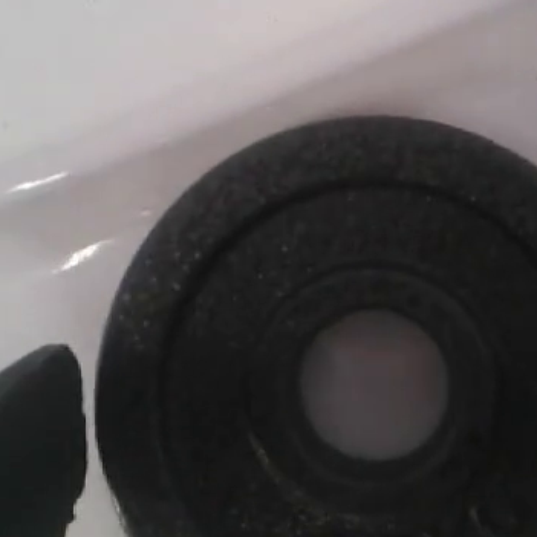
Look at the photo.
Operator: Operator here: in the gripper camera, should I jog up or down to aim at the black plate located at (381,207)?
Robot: The answer is up.
